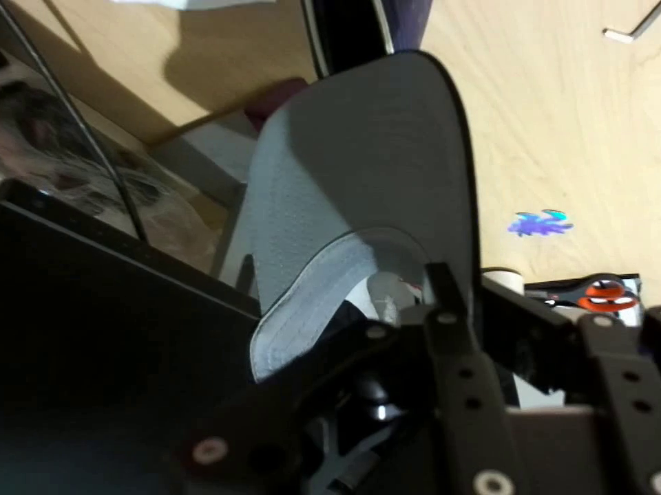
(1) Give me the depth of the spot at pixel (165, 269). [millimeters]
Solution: approximately 368 mm
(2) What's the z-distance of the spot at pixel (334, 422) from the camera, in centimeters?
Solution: approximately 11.9 cm
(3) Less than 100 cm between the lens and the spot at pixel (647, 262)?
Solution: yes
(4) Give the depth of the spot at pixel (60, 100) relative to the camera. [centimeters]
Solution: approximately 45.0 cm
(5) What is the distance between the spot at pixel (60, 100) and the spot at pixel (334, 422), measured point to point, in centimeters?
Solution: approximately 43.6 cm
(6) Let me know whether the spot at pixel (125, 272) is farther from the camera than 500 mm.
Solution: no
